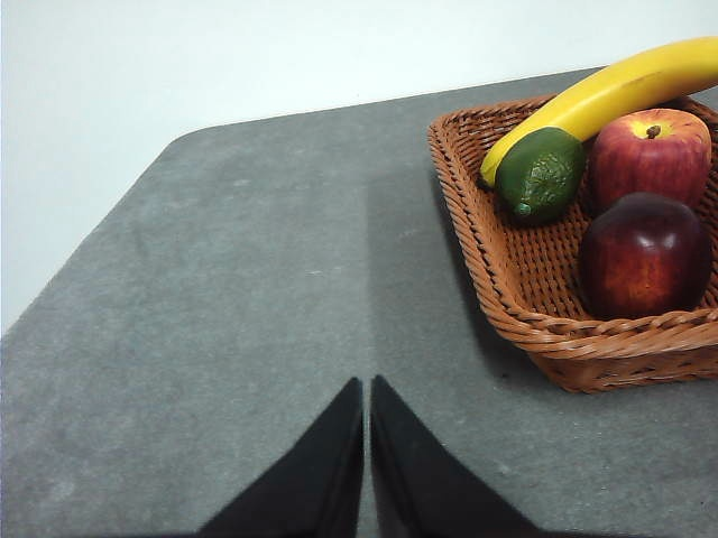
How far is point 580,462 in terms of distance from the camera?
224 mm

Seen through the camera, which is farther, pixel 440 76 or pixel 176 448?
pixel 440 76

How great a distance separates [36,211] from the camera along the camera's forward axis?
0.770 m

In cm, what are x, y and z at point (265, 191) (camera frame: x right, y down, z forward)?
(-10.2, -7.9, 51.0)

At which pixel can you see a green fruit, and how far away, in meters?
(542, 173), 0.334 meters

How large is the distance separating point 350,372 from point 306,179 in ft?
0.924

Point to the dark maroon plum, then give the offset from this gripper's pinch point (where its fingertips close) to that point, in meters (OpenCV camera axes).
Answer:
(645,253), offset (0.132, -0.037, 0.121)

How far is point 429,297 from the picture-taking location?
33.2 cm

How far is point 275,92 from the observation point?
2.264ft

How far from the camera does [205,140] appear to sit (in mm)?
678

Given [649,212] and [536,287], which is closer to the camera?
[649,212]

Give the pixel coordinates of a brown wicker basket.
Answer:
(527,308)

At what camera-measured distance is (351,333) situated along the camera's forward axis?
0.315 meters

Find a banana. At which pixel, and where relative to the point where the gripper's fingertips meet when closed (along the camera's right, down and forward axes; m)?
[606,95], offset (0.176, -0.159, 0.257)

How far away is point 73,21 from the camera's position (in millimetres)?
637

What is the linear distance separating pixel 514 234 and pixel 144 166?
58.6cm

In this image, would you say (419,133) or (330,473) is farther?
(419,133)

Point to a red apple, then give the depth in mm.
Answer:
(650, 155), 299 mm

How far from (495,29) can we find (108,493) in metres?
0.656

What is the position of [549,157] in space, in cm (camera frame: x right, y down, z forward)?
(12.0, -7.4, 33.8)

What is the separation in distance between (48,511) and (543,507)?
8.87 inches

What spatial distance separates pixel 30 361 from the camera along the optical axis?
33.6cm
